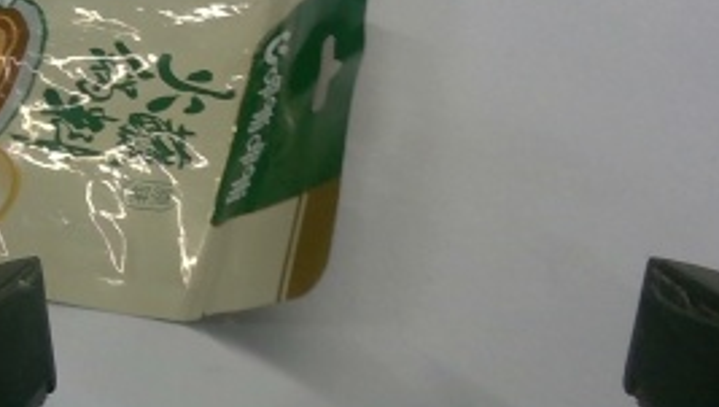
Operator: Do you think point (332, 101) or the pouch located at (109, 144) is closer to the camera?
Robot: point (332, 101)
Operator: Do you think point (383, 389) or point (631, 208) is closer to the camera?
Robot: point (383, 389)
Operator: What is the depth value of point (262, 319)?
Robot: 0.147 m
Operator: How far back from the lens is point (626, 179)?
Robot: 0.168 m
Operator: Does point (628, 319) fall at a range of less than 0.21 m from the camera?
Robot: yes
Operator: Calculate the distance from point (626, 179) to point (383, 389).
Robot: 0.088 m
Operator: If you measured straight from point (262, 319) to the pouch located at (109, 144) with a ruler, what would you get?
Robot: 0.071 m
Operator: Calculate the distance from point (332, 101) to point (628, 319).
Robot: 0.088 m
